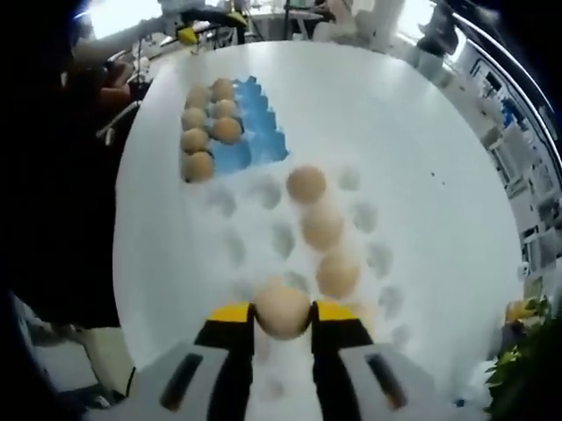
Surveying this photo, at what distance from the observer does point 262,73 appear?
34.1 cm

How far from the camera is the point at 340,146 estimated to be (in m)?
0.26

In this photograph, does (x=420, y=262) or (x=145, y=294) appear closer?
(x=145, y=294)

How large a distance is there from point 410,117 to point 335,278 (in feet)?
1.42

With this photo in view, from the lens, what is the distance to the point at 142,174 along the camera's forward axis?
0.23 meters

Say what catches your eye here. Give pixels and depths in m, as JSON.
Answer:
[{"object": "white table", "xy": [395, 114], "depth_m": 0.318}, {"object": "white tray", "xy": [235, 250], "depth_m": 0.177}, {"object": "blue egg tray", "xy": [263, 132], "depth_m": 0.235}]

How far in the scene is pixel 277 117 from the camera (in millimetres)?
243

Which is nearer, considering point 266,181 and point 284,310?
point 284,310

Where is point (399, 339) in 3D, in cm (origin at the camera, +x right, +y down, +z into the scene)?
(14.7, 15.8, 16.1)

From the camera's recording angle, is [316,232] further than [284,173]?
No

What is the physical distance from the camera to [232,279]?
167 mm

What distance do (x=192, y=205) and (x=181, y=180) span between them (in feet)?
0.22

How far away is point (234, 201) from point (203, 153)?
0.248 ft

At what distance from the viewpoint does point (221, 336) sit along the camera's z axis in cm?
6.7

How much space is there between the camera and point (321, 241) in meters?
0.18

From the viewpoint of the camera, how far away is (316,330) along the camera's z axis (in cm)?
7.6

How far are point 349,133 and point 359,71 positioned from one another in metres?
0.34

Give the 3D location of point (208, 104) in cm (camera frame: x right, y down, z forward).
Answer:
(-12.0, -17.9, 24.0)
